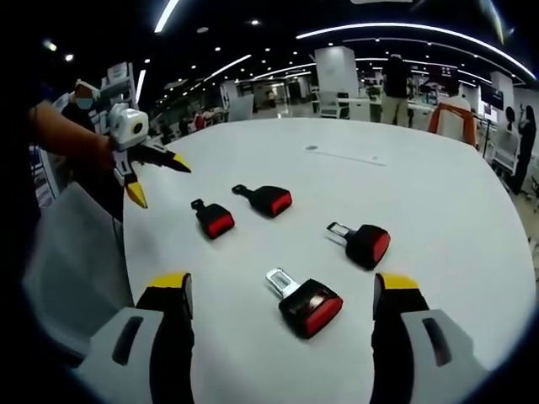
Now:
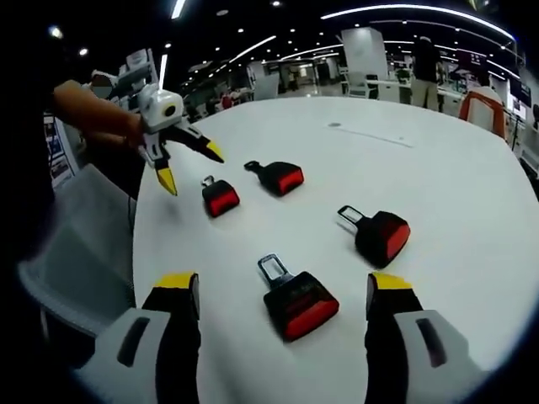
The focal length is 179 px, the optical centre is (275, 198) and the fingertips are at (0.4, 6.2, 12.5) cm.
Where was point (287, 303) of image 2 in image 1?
[300, 306]
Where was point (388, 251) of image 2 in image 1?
[374, 257]
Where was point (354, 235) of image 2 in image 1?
[343, 246]
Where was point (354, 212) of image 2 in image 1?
[341, 227]
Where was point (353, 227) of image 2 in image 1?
[342, 240]
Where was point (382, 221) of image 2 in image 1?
[367, 233]
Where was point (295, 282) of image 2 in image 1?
[303, 288]
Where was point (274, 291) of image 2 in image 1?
[286, 299]
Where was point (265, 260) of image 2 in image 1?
[272, 274]
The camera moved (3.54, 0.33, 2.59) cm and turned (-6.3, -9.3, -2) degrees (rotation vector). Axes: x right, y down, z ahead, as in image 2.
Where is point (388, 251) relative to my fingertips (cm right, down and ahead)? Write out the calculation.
Same point in image 1: (374, 257)
Lens distortion: large, but it mostly cancels out here
With the camera's turn undone = (374, 257) rotated by (6.3, 9.3, 2) degrees = (410, 245)
Parallax in x = 410 − 388 = 22 px
Pixels from centre = 410 − 275 = 135 px
Depth = (focal length × move right − pixels from centre × move ahead) / parallax = (179 × 3.54 − 135 × 2.59) / 22 = (633.66 − 349.65) / 22 = 284.01 / 22 = 12.9 cm
Right of the camera ≈ 10.0 cm
Down from the camera ≈ 4.6 cm
Offset = (right, down, depth) − fingertips = (10.0, 4.6, 12.9) − (0.4, 6.2, 12.5) = (9.6, -1.6, 0.4) cm
Between the fingers? no
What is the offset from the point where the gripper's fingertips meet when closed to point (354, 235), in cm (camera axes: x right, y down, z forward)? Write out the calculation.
Same point in image 1: (343, 246)
Lens distortion: small
With the camera's turn undone = (343, 246) rotated by (6.3, 9.3, 2) degrees = (375, 231)
Parallax in x = 375 − 354 = 21 px
Pixels from centre = 375 − 275 = 100 px
Depth = (focal length × move right − pixels from centre × move ahead) / parallax = (179 × 3.54 − 100 × 2.59) / 21 = (633.66 − 259) / 21 = 374.66 / 21 = 17.8 cm
Right of the camera ≈ 8.6 cm
Down from the camera ≈ 4.0 cm
Offset = (right, down, depth) − fingertips = (8.6, 4.0, 17.8) − (0.4, 6.2, 12.5) = (8.2, -2.2, 5.3) cm
Between the fingers? no
